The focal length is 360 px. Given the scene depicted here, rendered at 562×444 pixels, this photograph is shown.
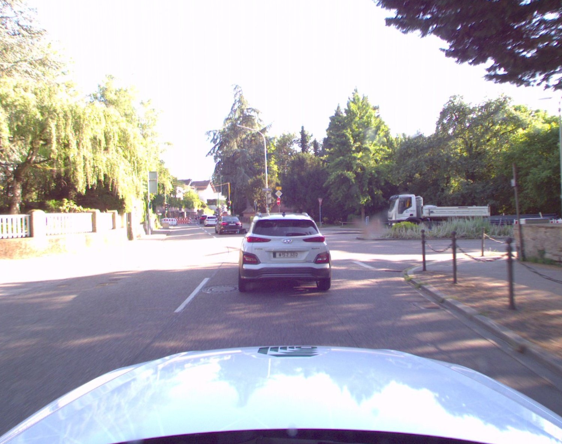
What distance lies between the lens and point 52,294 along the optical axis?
23.3 feet

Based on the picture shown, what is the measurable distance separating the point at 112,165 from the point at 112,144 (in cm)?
85

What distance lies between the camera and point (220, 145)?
67245mm

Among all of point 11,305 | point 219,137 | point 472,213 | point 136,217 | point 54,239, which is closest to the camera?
point 11,305

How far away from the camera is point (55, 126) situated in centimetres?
1314

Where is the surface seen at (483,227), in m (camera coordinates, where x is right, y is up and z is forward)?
(11.84, -0.32, 21.23)

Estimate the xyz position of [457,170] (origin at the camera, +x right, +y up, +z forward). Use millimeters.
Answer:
(17437, 5061, 35546)

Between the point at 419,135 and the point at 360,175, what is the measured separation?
7053mm

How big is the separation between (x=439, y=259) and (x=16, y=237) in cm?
1508

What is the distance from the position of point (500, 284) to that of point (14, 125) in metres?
15.2

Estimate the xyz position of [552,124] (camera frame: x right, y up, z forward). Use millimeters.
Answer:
(20302, 7165, 26743)

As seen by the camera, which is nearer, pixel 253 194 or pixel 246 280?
pixel 246 280

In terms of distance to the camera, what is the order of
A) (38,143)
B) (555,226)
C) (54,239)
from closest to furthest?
(555,226), (54,239), (38,143)

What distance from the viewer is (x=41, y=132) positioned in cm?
1381

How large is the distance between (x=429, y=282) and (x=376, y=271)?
7.18ft

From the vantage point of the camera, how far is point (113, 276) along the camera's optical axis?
9.13 meters

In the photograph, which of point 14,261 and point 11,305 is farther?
point 14,261

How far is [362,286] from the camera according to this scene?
24.7 feet

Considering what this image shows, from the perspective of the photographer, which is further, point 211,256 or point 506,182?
point 506,182

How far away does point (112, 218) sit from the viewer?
19187 mm

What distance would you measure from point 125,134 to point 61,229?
4.87 meters

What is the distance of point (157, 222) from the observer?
161ft

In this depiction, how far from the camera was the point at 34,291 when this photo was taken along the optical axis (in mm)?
7320
